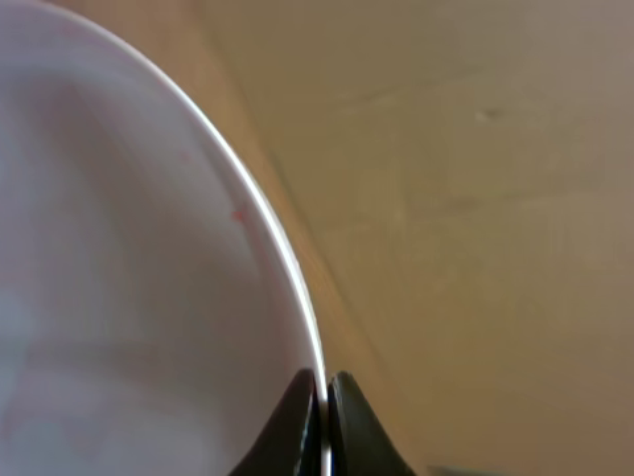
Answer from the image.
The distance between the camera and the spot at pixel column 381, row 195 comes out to 48.7 centimetres.
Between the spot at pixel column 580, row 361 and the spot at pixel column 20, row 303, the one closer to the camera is the spot at pixel column 20, row 303.
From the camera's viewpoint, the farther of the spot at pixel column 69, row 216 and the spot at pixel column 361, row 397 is the spot at pixel column 69, row 216.
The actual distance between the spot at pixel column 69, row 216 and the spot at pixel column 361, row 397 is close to 9.1 centimetres.
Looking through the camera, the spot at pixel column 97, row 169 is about 11.2 centimetres away.
